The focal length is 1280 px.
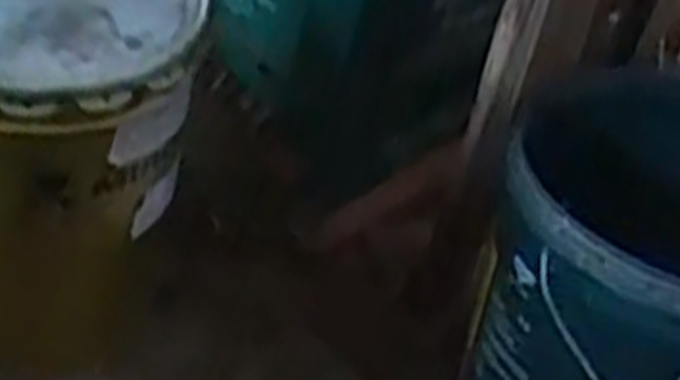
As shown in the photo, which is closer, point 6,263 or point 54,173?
point 54,173

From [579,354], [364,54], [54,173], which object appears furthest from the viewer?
[364,54]

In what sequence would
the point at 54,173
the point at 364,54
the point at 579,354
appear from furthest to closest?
the point at 364,54 > the point at 579,354 > the point at 54,173

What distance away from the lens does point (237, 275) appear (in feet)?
4.46

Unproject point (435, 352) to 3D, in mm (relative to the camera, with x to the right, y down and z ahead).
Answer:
(90, 154, 1221)

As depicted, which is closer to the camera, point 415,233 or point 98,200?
point 98,200

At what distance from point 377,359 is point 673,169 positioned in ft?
1.10

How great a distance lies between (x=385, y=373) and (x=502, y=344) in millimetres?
179

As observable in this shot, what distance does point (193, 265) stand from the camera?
1.35 meters

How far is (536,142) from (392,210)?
16.6 centimetres

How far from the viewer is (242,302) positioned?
135.0 cm

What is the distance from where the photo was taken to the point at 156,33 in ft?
3.27

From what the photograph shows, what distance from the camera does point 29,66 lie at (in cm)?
95.9

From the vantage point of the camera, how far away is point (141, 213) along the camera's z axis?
43.09 inches

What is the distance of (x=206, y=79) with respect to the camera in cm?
129.4

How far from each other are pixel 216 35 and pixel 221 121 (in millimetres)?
94

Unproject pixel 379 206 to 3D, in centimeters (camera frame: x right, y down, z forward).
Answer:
(4.0, 1.7, 130.4)

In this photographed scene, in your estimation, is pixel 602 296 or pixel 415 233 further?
pixel 415 233

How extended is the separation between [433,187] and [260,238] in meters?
0.20

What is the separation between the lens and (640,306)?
3.163 feet

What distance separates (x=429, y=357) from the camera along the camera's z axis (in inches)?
48.44

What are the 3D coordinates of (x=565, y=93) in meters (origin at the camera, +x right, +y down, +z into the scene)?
(0.193, -0.083, 1.116)

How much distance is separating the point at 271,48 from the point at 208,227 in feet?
0.68
